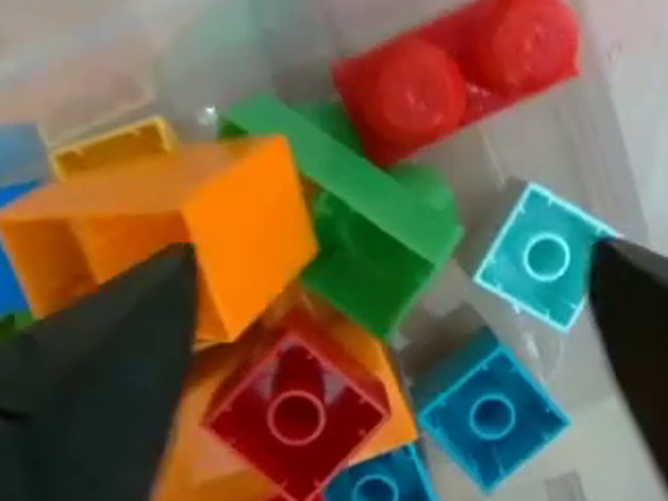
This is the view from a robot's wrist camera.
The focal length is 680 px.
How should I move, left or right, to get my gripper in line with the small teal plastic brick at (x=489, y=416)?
Right, I think.
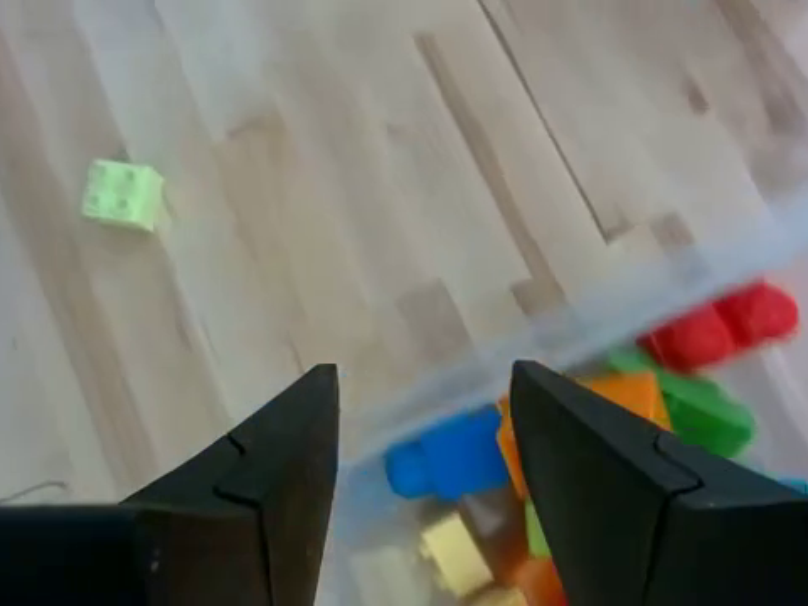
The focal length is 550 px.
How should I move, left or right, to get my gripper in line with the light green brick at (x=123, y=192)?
Left, I think.
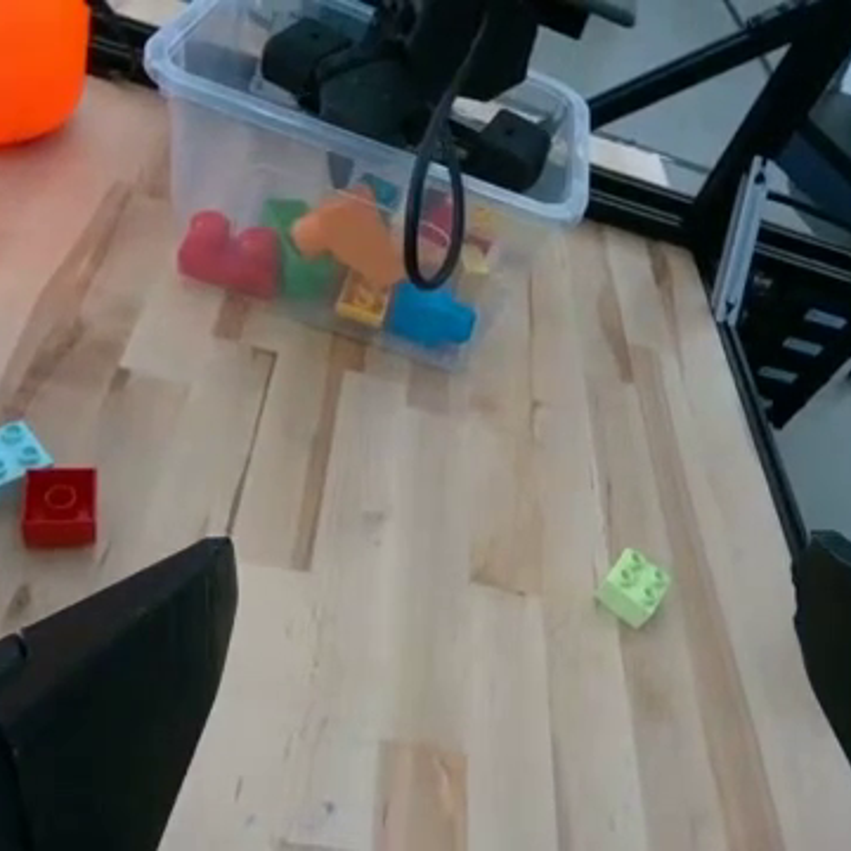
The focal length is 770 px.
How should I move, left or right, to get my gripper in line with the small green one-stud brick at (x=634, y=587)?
Right, I think.
